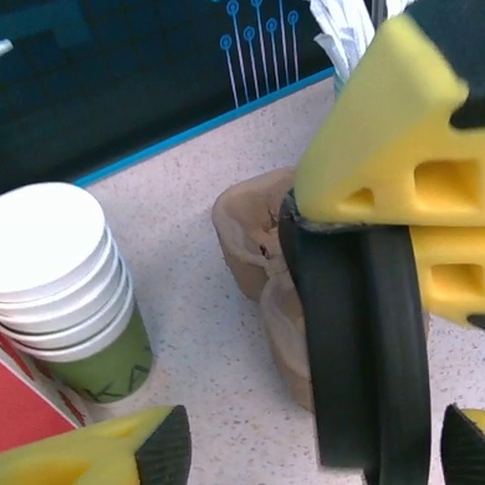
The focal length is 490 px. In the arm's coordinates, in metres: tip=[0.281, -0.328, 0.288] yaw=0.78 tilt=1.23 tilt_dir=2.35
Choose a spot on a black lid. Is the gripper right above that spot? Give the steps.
Black lid: pixel (362, 357)
Going straight down, the gripper lands at: (316, 433)
Error right in the image ~ 0.008 m
Error up in the image ~ 0.010 m
Image right, in the arm's axes = (cos(yaw), sin(yaw)) = (cos(0.78), sin(0.78)) = (0.711, 0.703)
Image up, in the arm's axes = (-sin(yaw), cos(yaw)) = (-0.703, 0.711)
Move = error right * image right + error up * image up = 0.008 * (0.711, 0.703) + 0.010 * (-0.703, 0.711) = (-0.001, 0.013) m
New position = tip + move = (0.281, -0.328) + (-0.001, 0.013) = (0.280, -0.315) m
Length of the move = sqrt((-0.001)**2 + 0.013**2) = 0.013 m
Lined up (within 0.02 m)? 0.013 < 0.02, so yes
